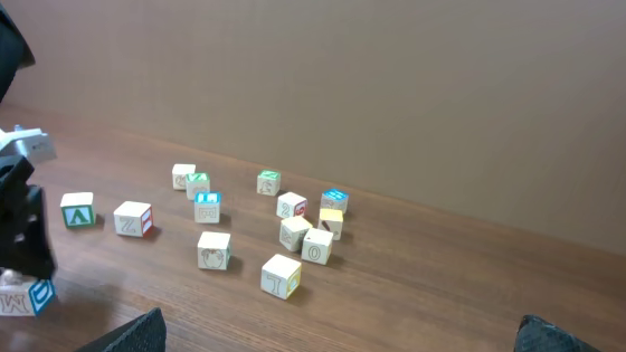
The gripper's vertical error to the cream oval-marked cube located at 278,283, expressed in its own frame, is 15cm down.
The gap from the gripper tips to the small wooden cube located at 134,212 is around 40cm.
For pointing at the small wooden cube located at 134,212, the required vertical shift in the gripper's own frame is down.
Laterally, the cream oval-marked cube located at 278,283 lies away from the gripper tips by 6cm to the left.
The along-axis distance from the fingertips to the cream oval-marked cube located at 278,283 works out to 22cm.
